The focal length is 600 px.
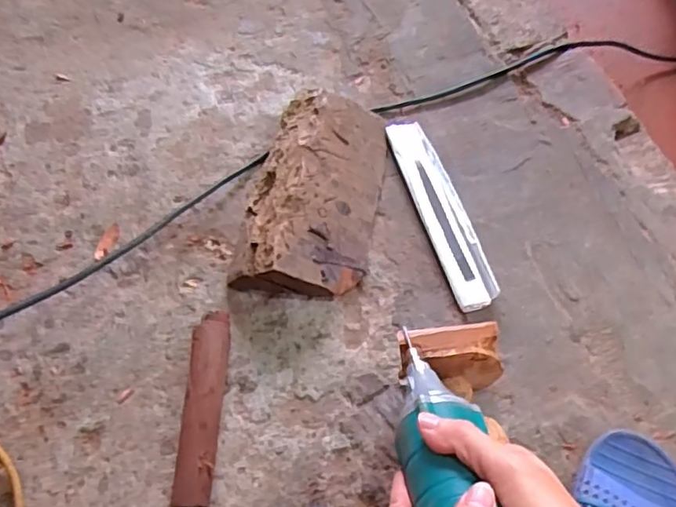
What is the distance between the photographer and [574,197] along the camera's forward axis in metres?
0.576

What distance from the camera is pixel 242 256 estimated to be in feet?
1.755

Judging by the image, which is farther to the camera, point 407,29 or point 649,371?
point 407,29

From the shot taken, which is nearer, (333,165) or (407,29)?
(333,165)

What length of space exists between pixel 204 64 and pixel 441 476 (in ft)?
1.775

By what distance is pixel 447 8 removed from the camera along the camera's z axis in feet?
2.282

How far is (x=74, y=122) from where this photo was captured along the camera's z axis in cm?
64.3

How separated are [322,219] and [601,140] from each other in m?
0.297

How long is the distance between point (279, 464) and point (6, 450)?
0.689 feet

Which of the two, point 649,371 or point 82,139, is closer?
point 649,371

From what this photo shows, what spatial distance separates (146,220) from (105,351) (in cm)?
13.6

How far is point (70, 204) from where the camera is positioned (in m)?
0.588

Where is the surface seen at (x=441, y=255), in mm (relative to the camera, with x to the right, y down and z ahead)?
(95, 2, 549)

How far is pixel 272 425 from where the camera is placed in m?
0.484

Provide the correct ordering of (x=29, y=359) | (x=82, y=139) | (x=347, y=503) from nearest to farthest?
(x=347, y=503), (x=29, y=359), (x=82, y=139)

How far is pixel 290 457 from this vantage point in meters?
0.473

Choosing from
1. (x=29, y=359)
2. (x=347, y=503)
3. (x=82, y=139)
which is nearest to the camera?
(x=347, y=503)

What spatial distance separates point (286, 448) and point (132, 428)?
4.91 inches

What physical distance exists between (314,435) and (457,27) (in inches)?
18.80

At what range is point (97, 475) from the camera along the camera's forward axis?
0.459 m

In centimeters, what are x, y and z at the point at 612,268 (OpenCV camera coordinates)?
(25.0, 1.3, 54.1)

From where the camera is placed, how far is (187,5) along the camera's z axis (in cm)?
73.6

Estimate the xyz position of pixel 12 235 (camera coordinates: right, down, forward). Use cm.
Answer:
(-31.0, -1.7, 56.8)
